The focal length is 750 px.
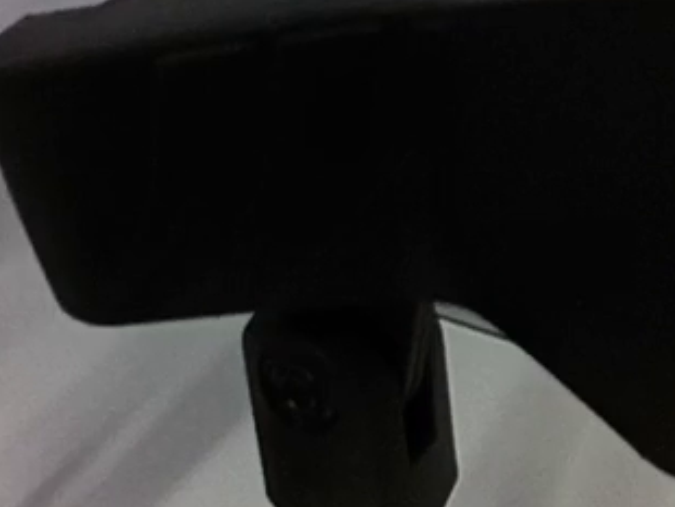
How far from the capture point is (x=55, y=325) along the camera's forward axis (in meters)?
0.414

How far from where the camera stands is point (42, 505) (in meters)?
0.311

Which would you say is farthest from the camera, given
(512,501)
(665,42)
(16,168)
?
(512,501)

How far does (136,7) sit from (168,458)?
0.991 feet

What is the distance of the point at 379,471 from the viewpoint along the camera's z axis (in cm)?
8.4

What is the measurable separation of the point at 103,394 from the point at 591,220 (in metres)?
0.357

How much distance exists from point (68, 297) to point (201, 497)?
270 millimetres

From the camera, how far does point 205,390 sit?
36.7 centimetres

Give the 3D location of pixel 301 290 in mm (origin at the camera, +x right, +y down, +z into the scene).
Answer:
(-3, 3, 62)

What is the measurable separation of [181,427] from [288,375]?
0.284 metres

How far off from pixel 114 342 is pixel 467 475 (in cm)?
20.3

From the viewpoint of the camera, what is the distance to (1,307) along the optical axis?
430 millimetres

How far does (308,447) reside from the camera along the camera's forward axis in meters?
0.085

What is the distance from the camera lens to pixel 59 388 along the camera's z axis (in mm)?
373

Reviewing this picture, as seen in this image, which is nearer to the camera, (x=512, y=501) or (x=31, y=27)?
(x=31, y=27)

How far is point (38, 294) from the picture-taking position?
44.0cm

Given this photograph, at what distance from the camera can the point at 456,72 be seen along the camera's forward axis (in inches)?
1.87

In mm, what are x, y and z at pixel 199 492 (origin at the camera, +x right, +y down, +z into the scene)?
(-62, 105, 315)

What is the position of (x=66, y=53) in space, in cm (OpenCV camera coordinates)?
(-2.1, -1.5, 5.3)

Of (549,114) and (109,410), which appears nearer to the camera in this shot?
(549,114)

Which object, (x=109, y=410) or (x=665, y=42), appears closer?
(x=665, y=42)

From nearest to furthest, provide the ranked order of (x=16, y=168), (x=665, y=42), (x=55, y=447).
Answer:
(x=665, y=42)
(x=16, y=168)
(x=55, y=447)
